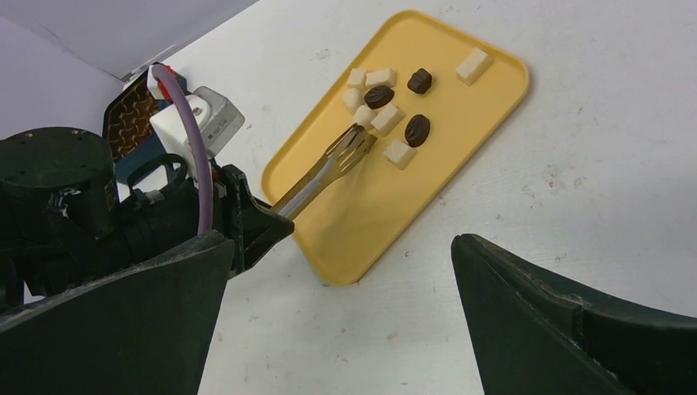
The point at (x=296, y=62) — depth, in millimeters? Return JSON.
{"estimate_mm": 591}
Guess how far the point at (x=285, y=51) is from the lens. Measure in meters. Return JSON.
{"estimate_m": 0.616}
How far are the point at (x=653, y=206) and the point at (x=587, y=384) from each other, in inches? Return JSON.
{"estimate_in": 11.7}
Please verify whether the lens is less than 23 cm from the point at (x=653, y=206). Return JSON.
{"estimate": false}
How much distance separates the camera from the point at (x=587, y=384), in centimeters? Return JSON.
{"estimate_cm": 6.9}
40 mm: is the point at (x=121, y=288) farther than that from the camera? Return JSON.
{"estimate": true}
